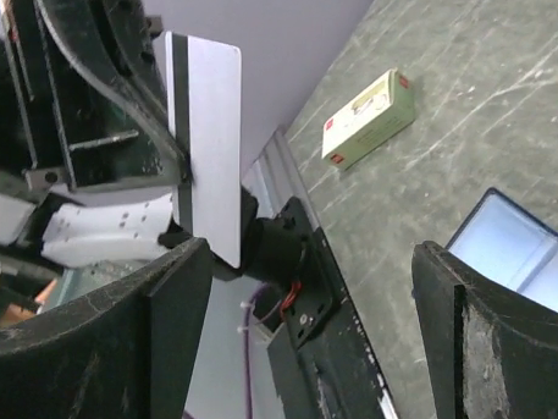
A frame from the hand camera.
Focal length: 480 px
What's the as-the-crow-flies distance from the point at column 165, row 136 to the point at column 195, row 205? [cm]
3.2 centimetres.
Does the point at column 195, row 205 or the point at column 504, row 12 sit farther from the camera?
The point at column 504, row 12.
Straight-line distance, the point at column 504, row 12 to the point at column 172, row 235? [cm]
37.1 centimetres.
